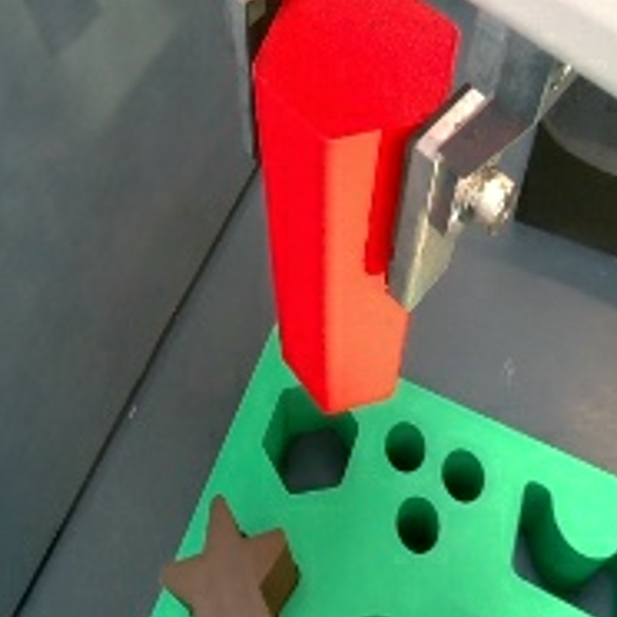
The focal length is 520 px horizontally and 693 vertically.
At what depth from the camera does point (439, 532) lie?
263 millimetres

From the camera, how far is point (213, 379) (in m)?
0.367

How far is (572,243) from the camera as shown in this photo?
15.38 inches

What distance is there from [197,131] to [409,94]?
32.0 centimetres

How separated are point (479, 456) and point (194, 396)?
0.192 m

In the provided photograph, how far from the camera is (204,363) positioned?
1.226ft

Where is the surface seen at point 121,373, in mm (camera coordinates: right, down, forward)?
(-129, 33, 358)

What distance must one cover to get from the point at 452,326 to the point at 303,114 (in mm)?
279

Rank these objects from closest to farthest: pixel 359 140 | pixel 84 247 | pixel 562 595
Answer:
pixel 359 140
pixel 562 595
pixel 84 247

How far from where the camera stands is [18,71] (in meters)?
0.331

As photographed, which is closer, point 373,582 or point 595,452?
point 373,582

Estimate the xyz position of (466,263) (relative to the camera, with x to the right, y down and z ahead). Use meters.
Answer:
(0.118, -0.025, 0.391)

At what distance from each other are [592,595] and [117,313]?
12.62 inches

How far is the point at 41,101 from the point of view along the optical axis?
1.109 ft

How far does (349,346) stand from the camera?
156mm

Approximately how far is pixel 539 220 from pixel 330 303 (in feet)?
1.010

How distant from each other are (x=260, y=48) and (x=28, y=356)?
257 millimetres

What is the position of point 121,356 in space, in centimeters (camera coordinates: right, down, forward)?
(-13.0, 2.5, 35.8)

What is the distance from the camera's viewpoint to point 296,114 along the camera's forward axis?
0.376ft

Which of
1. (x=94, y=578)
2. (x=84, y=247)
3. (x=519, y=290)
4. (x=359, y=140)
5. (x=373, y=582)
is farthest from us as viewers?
(x=519, y=290)

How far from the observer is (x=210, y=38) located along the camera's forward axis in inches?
16.66

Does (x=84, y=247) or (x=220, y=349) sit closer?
(x=84, y=247)
